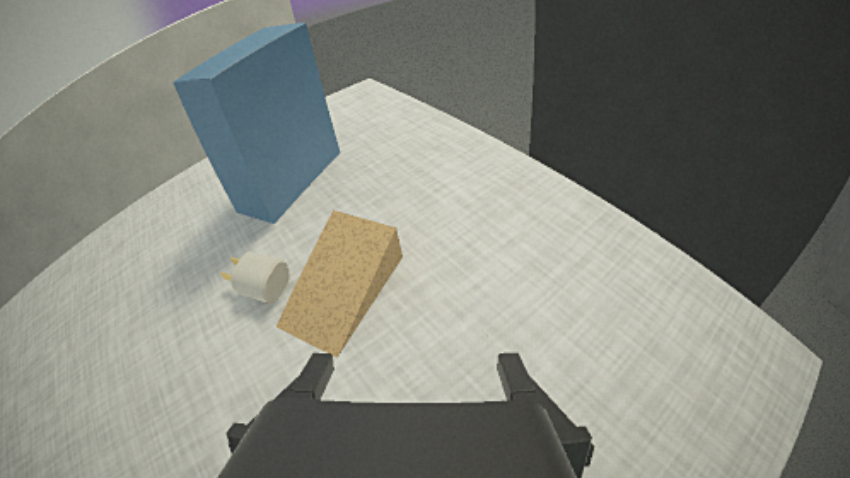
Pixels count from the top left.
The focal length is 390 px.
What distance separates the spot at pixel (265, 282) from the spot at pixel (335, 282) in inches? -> 1.6 inches
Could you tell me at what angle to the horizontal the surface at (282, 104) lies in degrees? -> 90°
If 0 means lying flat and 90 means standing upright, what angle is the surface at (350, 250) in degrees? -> 19°
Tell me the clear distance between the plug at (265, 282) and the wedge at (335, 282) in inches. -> 0.4 inches
